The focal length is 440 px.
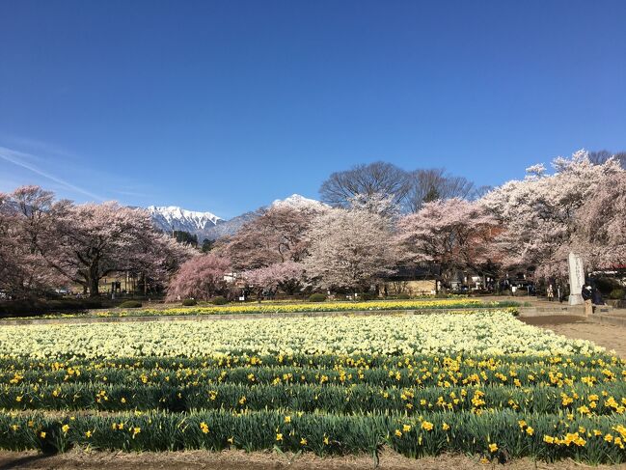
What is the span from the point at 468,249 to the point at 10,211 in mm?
35957

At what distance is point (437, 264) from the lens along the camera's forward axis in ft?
128

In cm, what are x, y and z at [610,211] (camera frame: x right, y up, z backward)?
(1160, 90, -1736)

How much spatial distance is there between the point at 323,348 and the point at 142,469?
494cm

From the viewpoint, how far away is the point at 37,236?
1372 inches

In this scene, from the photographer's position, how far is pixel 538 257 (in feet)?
100

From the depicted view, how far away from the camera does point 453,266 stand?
3717 centimetres

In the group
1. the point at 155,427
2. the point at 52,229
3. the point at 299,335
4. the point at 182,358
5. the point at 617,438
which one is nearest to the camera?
the point at 617,438

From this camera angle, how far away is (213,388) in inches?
226

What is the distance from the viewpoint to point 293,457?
4230 mm

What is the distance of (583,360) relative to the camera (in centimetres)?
675

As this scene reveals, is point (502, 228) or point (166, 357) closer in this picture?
point (166, 357)

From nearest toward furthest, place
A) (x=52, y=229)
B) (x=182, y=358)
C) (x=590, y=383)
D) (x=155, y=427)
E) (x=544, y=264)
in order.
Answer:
(x=155, y=427)
(x=590, y=383)
(x=182, y=358)
(x=544, y=264)
(x=52, y=229)

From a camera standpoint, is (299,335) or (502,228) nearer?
(299,335)

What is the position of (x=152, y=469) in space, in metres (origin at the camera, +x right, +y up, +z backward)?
(-1.52, -2.23, -4.22)

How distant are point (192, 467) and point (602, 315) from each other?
1454 cm

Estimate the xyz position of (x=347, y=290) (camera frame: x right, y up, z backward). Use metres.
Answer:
(2.80, -4.51, -35.75)

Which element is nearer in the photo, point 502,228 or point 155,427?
point 155,427

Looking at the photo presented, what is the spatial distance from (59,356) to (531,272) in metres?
33.2

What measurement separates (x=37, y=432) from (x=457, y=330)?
908cm

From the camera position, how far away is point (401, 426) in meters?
4.21

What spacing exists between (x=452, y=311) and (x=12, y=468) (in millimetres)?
15256

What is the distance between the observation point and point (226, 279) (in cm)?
3655
